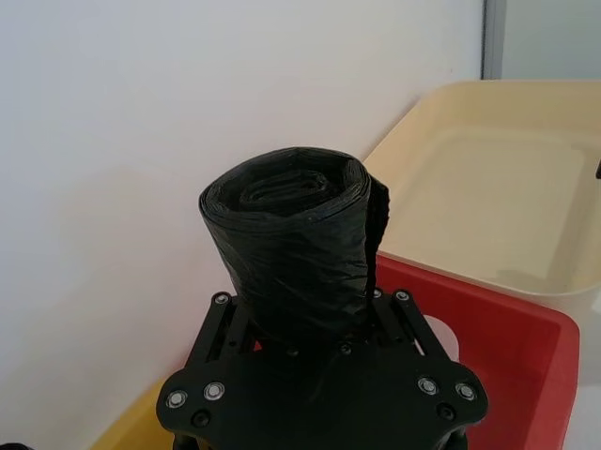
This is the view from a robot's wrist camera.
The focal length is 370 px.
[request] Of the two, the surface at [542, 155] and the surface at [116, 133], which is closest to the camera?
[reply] Between the surface at [542, 155] and the surface at [116, 133], the one more in the foreground is the surface at [116, 133].
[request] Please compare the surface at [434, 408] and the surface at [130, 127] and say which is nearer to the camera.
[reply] In this photo, of the surface at [434, 408] and the surface at [130, 127], the one closer to the camera is the surface at [434, 408].
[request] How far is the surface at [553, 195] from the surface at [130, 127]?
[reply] The segment joining the surface at [553, 195] and the surface at [130, 127] has a length of 459 mm.
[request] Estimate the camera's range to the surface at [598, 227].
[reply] From where the picture was taken, the surface at [598, 227] is about 381 mm away.
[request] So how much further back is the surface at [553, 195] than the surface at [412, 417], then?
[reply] The additional distance from the camera to the surface at [553, 195], beyond the surface at [412, 417], is 345 mm.
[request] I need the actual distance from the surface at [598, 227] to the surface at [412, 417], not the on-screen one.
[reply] The surface at [412, 417] lies at a distance from the surface at [598, 227] of about 407 mm.
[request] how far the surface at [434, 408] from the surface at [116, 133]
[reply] The distance from the surface at [434, 408] to the surface at [116, 133] is 224 mm.
